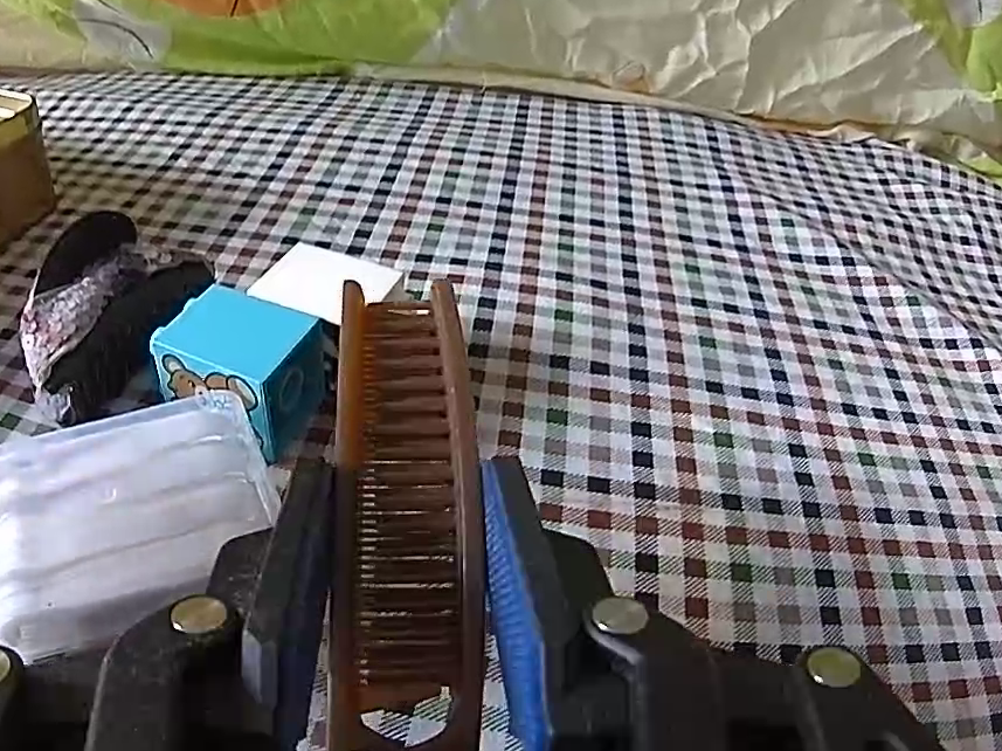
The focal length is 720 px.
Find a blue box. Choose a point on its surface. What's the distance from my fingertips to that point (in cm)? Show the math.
Where the fingertips would meet: at (407, 490), depth ≈ 12.9 cm
Blue box: at (240, 344), depth ≈ 18.8 cm
Ahead = object depth - fingertip depth = 18.8 - 12.9 = 5.9 cm
Right of the fingertips ≈ -4.4 cm
Down from the fingertips ≈ -2.3 cm
Straight-line distance = sqrt(ahead^2 + right^2 + down^2) = sqrt(5.9^2 + (-4.4)^2 + (-2.3)^2) = 7.7 cm
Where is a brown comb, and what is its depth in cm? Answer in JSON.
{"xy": [408, 487], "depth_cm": 11.7}
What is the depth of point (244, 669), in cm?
7.2
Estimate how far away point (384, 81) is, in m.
0.431
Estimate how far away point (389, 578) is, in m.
0.107
